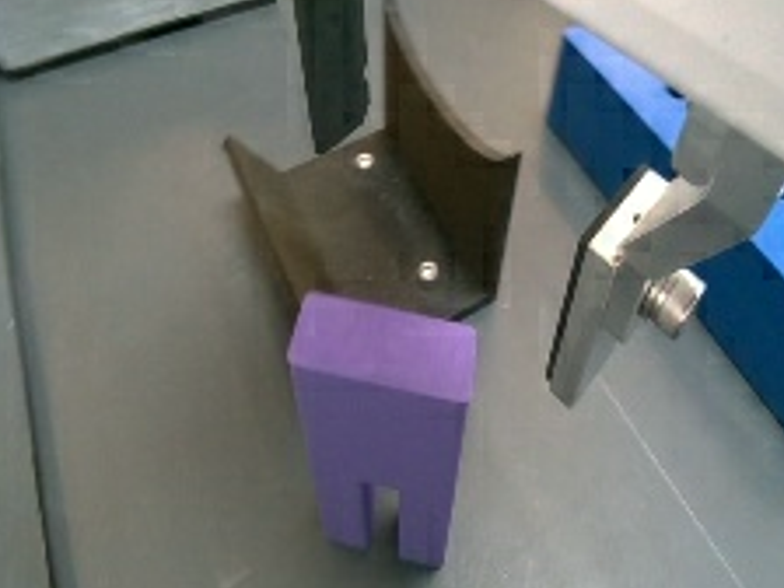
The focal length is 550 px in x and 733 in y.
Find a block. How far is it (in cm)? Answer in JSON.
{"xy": [386, 397], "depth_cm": 15.5}
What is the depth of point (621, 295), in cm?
11.5
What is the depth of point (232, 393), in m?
0.27
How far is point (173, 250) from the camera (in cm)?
30.7
